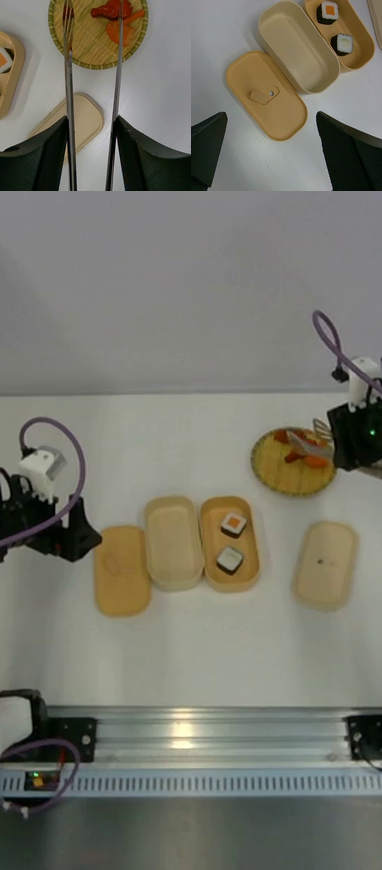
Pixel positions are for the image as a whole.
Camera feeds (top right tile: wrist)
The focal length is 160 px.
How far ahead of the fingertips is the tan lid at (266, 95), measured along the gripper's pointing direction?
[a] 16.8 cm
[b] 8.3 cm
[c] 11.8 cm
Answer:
[c]
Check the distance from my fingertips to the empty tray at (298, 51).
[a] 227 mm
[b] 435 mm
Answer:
[a]
